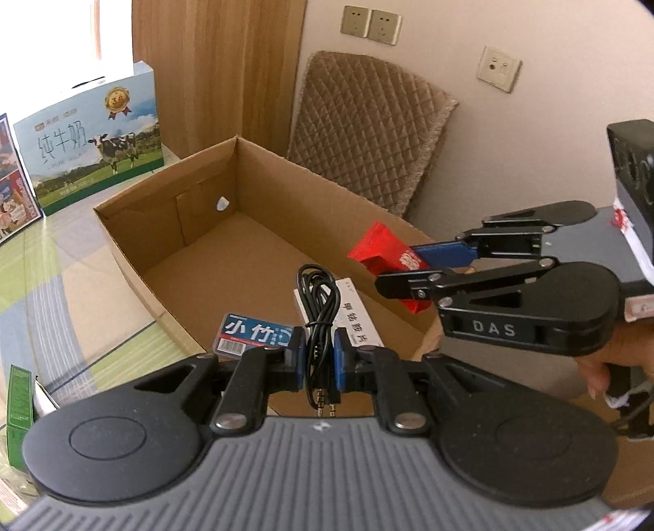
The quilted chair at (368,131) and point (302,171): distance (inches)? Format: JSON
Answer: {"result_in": 17.1}
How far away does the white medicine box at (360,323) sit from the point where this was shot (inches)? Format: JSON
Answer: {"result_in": 12.8}
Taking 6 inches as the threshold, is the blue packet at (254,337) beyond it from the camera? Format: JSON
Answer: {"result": true}
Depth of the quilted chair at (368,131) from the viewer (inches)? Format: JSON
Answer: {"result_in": 27.0}
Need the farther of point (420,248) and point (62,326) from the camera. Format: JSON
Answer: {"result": "point (62,326)"}
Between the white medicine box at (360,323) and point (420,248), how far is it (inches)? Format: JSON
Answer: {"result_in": 5.6}
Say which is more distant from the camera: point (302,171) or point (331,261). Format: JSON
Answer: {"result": "point (331,261)"}
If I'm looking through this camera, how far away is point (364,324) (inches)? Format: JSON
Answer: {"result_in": 12.8}
